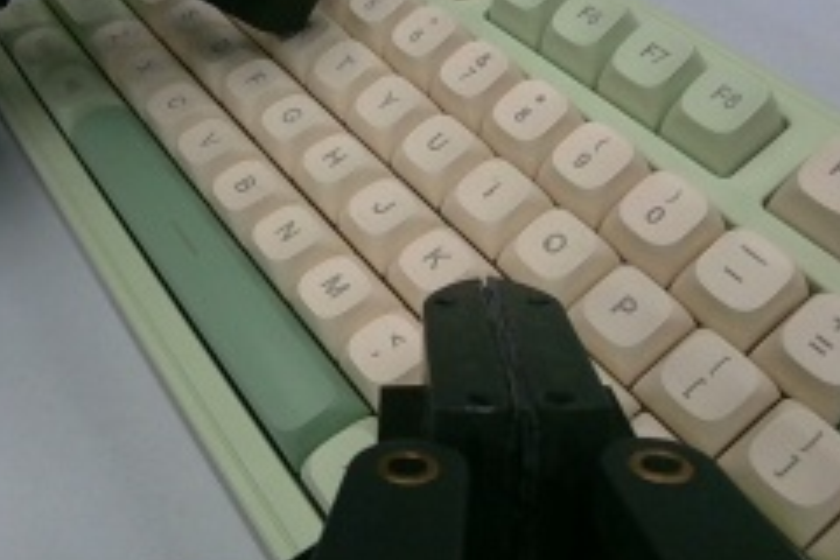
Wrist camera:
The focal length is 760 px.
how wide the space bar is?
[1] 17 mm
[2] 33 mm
[1]
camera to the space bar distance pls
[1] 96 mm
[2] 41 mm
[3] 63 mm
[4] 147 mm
[4]
